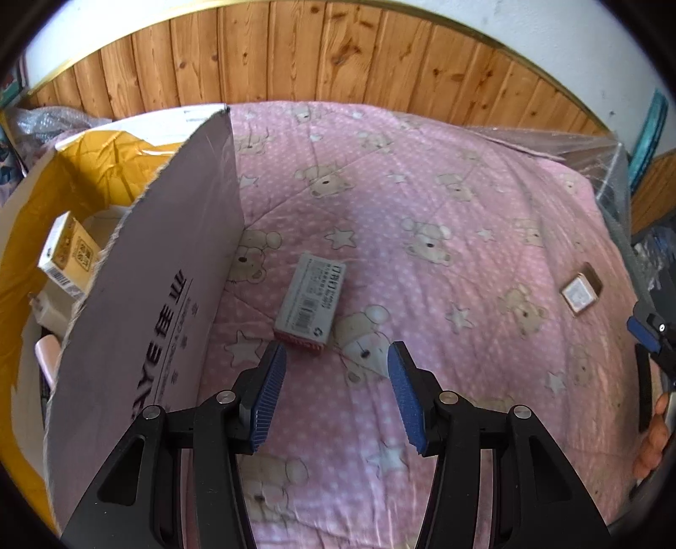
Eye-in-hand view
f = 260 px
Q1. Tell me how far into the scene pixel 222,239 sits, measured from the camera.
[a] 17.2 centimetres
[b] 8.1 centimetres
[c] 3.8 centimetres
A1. a

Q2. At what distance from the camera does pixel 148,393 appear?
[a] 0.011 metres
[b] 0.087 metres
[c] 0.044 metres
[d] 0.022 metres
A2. b

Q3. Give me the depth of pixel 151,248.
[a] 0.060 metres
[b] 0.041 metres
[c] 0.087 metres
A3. c

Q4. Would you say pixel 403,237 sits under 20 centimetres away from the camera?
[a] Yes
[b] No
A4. b

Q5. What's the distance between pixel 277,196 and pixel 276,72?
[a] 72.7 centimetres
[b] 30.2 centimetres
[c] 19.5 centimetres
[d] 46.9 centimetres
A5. b

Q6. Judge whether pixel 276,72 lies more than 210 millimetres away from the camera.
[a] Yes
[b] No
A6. a

